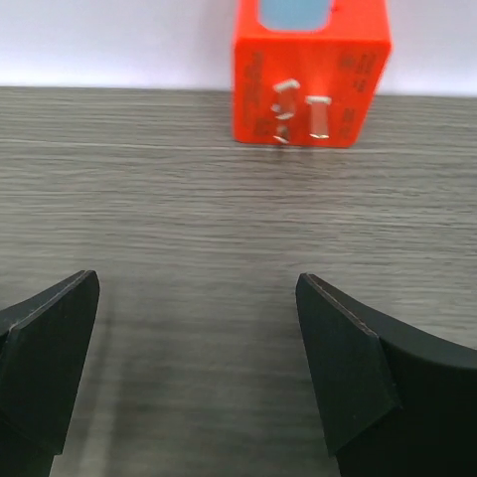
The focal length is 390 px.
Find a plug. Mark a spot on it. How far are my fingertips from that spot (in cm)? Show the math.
Where the fingertips would meet: at (194, 285), depth ≈ 14.9 cm
Plug: at (310, 59), depth ≈ 14.4 cm
Forward = object depth - fingertip depth = 14.4 - 14.9 = -0.5 cm
Right of the fingertips ≈ 4.3 cm
Down from the fingertips ≈ -8.5 cm
Total distance = √(forward² + right² + down²) = √((-0.5)² + 4.3² + (-8.5)²) = 9.5 cm
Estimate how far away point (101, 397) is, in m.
0.14
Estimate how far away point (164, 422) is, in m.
0.14
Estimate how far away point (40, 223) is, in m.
0.18
